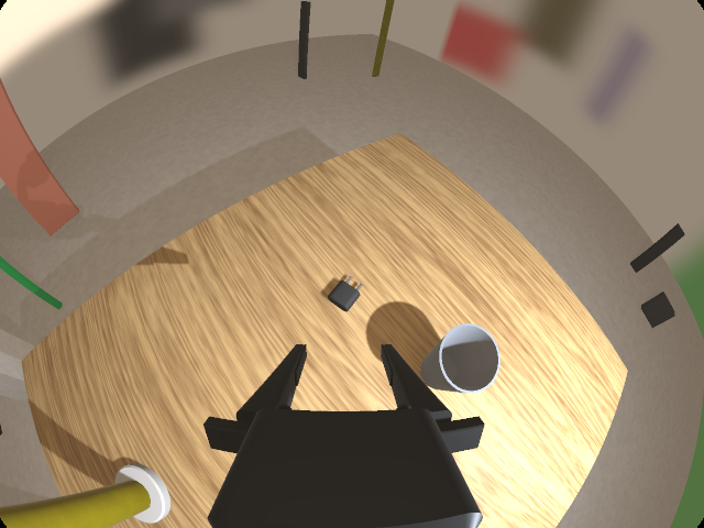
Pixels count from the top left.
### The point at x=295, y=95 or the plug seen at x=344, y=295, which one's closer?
plug seen at x=344, y=295

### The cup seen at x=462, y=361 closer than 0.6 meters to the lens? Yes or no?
Yes.

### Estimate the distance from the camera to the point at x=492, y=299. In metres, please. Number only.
0.419

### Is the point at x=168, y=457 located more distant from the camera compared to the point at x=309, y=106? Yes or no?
No.

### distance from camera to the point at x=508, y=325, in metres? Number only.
0.398

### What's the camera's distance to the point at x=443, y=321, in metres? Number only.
0.389

